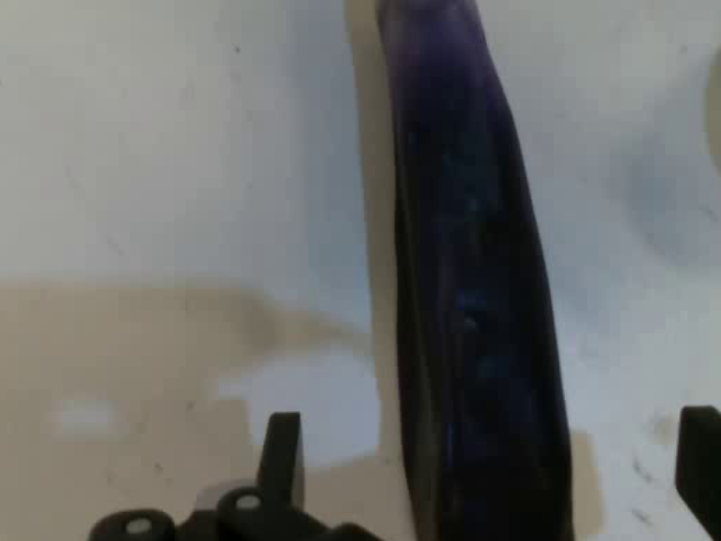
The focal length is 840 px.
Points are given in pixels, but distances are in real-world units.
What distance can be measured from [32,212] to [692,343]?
196 millimetres

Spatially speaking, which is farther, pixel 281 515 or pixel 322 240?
pixel 322 240

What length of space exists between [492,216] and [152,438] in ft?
0.366

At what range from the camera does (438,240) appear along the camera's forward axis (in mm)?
207

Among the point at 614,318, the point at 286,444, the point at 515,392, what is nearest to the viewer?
the point at 286,444

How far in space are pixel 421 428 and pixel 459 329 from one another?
34 millimetres

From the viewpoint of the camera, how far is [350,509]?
237 mm

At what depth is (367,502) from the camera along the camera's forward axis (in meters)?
0.238

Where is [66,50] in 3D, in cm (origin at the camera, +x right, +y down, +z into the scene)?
(-8.5, -6.4, 24.5)

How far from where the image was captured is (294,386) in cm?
24.0

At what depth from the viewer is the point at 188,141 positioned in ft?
0.807

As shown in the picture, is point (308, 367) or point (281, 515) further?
point (308, 367)

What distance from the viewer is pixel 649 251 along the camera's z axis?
25.8 cm

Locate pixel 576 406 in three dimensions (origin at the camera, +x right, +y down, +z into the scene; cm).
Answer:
(6.3, 4.0, 24.9)

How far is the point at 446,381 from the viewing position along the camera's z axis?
0.197 meters

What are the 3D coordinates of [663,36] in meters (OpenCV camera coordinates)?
(0.093, -0.072, 0.268)

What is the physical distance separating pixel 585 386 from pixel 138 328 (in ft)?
0.428

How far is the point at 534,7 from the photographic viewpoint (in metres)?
0.265

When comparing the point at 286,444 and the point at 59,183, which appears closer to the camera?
the point at 286,444

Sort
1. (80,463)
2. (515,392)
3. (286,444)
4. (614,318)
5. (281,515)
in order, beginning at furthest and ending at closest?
(614,318) → (80,463) → (515,392) → (286,444) → (281,515)

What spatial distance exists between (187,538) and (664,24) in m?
0.221

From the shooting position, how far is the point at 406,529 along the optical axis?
0.238 metres

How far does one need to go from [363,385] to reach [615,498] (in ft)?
0.262
